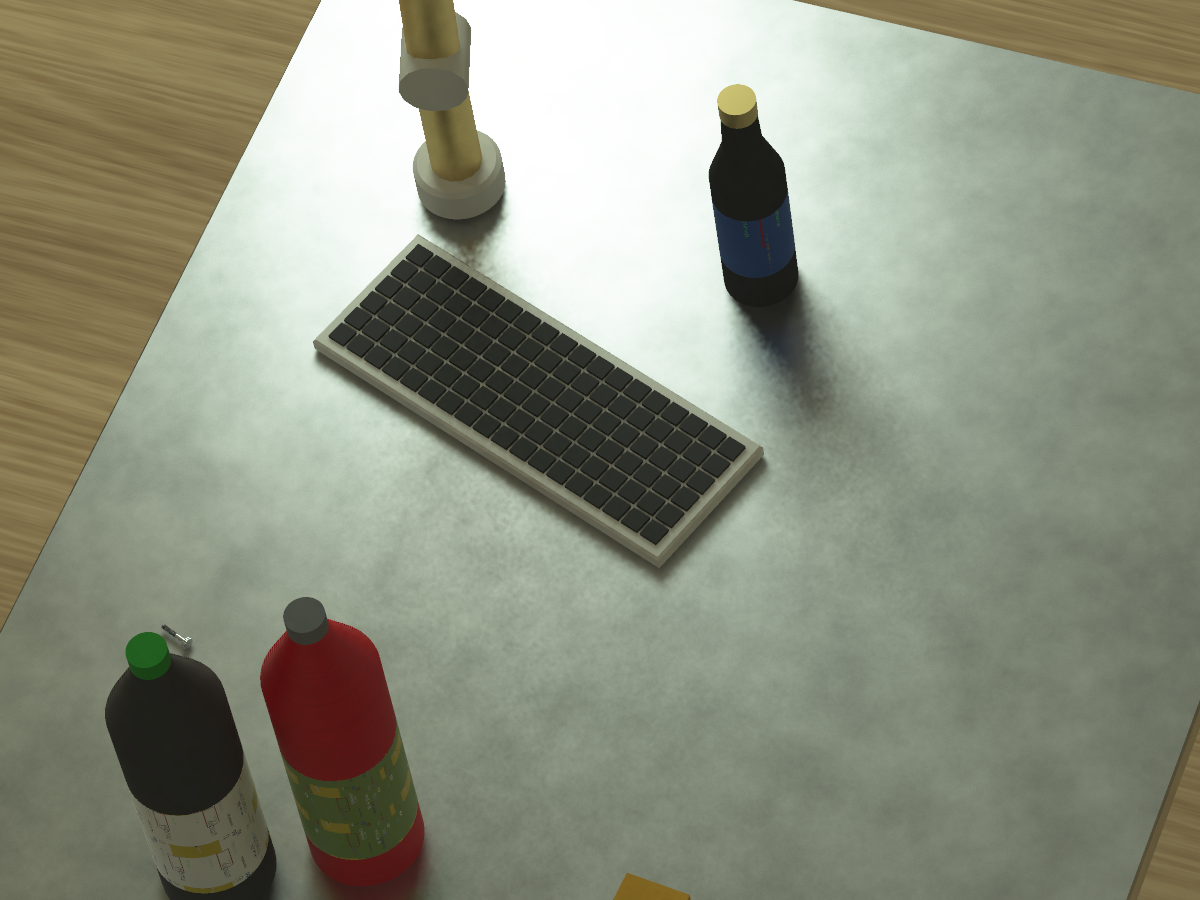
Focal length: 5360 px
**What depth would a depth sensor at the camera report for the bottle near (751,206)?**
The picture puts the bottle near (751,206) at a depth of 4.16m.

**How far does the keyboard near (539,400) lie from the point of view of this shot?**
The keyboard near (539,400) lies at roughly 4.22m from the camera.

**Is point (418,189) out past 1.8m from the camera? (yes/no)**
yes

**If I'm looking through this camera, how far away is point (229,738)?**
Point (229,738) has a depth from the camera of 3.86m.

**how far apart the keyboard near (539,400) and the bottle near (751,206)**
A straight line from the keyboard near (539,400) to the bottle near (751,206) would be 0.23m long.

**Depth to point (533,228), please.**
The camera sees point (533,228) at a depth of 4.34m.

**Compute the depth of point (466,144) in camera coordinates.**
Point (466,144) is at a depth of 4.30m.

